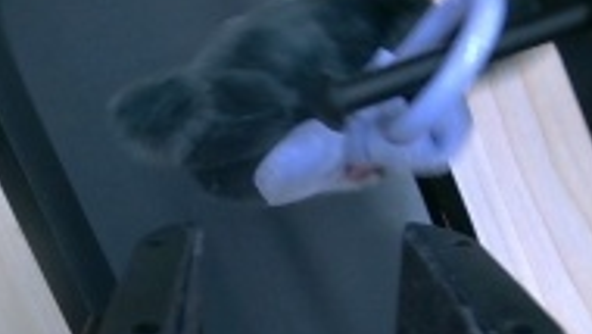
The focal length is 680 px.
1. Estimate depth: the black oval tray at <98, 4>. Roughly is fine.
Approximately 28 centimeters.
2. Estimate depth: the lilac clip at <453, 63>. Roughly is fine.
Approximately 11 centimeters.
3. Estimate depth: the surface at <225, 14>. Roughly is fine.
Approximately 29 centimeters.
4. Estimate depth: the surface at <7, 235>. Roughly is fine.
Approximately 27 centimeters.
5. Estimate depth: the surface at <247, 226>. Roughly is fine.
Approximately 28 centimeters.
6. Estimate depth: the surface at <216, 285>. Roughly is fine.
Approximately 28 centimeters.
